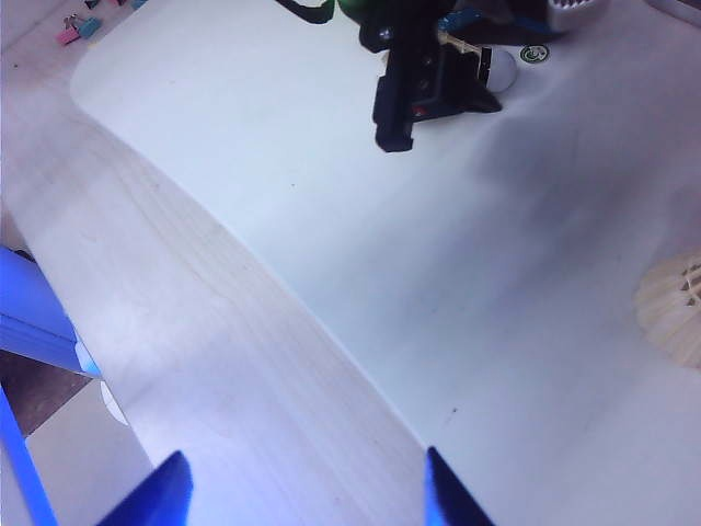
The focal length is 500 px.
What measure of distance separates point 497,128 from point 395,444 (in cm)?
21.0

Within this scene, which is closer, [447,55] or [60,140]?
[447,55]

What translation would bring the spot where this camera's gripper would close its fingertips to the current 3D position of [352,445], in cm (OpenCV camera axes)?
(0.6, 8.1, 22.3)

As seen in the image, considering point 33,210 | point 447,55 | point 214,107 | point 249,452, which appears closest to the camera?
point 447,55

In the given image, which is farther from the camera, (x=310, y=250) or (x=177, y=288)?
(x=177, y=288)

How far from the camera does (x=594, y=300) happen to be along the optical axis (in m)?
0.260

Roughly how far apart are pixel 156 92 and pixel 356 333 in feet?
0.946

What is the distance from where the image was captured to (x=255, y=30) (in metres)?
0.426

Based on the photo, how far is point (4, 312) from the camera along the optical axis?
0.865 meters

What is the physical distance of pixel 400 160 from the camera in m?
0.330

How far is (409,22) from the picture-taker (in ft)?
0.769

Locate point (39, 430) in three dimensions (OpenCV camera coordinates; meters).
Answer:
(-0.823, 0.438, 1.297)

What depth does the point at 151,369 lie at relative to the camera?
0.382m

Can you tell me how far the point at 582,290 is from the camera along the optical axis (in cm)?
26.4

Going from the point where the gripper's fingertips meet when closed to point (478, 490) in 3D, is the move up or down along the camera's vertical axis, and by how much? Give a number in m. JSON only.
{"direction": "down", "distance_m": 0.072}

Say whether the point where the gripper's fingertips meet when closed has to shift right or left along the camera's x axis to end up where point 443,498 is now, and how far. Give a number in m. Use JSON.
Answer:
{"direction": "right", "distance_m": 0.024}

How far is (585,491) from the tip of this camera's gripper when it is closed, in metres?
0.185

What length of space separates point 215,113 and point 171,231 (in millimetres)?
110

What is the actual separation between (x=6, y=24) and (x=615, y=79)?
0.694 m

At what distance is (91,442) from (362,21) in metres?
1.318

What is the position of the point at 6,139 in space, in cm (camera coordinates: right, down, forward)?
(-38.5, -13.3, 54.7)

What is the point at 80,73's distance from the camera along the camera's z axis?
0.469 meters

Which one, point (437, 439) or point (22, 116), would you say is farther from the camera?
point (22, 116)

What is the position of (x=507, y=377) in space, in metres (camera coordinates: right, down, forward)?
(0.077, 0.060, 0.256)

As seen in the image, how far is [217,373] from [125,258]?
5.76 inches

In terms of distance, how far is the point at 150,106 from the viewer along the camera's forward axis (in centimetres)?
42.1

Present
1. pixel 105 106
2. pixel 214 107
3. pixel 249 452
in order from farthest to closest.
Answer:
pixel 105 106, pixel 214 107, pixel 249 452
